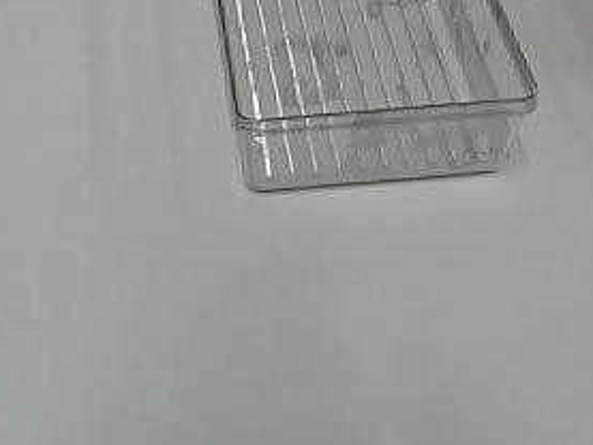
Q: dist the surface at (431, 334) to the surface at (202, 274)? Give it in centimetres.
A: 9.9
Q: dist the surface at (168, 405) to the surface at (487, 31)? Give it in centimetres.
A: 23.9
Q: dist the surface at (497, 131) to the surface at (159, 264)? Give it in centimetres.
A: 16.3
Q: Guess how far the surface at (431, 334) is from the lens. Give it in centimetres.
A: 43.7
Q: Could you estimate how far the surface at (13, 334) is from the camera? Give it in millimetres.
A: 426
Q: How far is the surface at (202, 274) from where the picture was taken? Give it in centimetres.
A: 45.1
